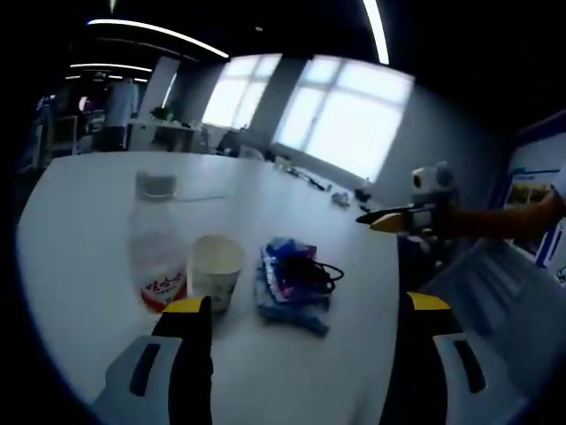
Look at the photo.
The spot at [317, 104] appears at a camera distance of 2.509m.
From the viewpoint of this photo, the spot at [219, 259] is 0.223m away.
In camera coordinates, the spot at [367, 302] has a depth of 0.338m.
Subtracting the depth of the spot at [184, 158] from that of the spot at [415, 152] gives 1.252m.
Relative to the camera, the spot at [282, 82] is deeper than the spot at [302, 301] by 2.412m.
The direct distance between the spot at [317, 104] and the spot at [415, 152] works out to 1.613m.
